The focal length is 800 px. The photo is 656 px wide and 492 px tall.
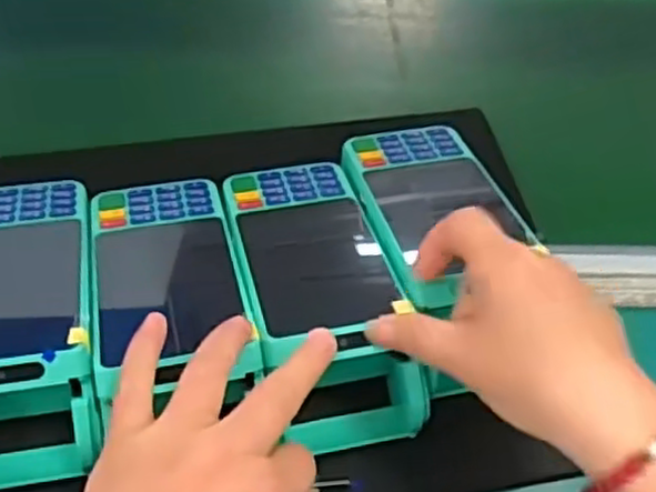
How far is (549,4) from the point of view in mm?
857

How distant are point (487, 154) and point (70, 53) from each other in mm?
591

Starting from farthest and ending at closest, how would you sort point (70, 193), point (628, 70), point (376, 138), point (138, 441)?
point (628, 70) > point (376, 138) > point (70, 193) > point (138, 441)

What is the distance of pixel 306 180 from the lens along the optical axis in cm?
47.1

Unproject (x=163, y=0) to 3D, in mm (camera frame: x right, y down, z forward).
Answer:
(-192, -286, 923)

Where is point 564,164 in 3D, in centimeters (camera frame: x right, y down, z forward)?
(26.4, -9.1, 90.1)

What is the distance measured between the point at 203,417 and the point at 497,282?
0.133 m

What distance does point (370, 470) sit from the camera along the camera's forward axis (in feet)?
1.283

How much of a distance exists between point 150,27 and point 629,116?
55.0 centimetres

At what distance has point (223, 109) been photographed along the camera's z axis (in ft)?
3.227

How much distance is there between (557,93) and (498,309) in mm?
612

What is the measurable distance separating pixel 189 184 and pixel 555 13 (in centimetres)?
55.0

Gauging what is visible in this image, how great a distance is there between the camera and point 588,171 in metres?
0.888

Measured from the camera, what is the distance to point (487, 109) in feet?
3.045

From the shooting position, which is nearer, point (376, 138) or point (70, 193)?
point (70, 193)

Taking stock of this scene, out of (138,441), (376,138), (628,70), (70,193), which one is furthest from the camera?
(628,70)

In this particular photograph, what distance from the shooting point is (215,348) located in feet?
1.083

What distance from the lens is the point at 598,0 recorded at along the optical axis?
32.59 inches

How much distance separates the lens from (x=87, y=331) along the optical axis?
1.214ft

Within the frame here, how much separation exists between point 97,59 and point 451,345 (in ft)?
2.393

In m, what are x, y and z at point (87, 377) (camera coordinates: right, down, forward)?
(-0.110, 0.060, 0.360)

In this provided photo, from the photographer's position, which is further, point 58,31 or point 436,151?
point 58,31

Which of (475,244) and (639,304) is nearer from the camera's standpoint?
(475,244)
